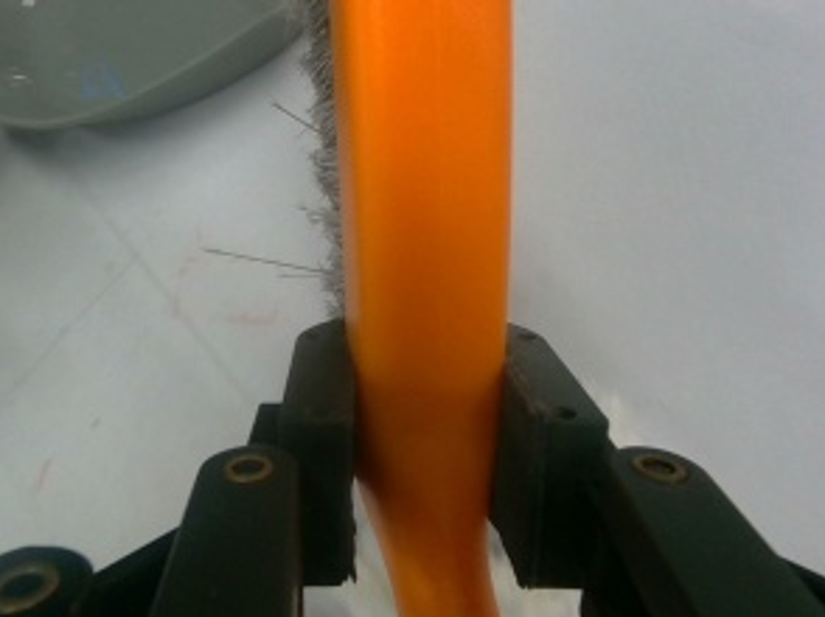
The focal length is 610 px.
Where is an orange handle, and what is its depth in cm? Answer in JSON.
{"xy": [422, 49], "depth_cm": 7.7}
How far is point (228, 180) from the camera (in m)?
0.230
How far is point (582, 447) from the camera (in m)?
0.075
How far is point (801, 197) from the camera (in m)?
0.165
